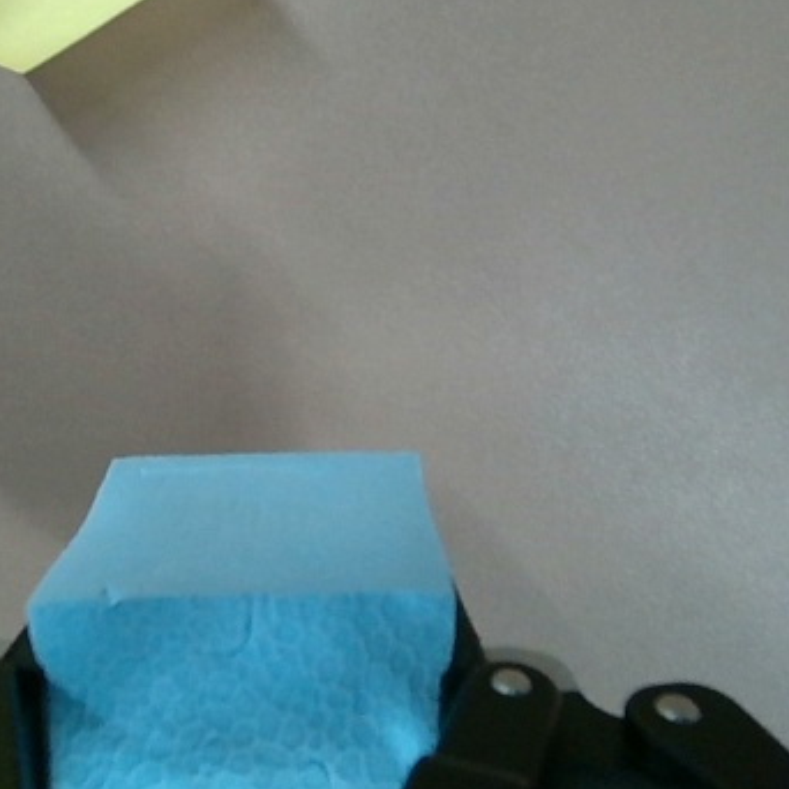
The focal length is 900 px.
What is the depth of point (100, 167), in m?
0.224
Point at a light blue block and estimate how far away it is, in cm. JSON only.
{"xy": [241, 624], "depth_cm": 11.9}
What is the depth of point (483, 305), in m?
0.228
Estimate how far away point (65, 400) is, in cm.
23.2
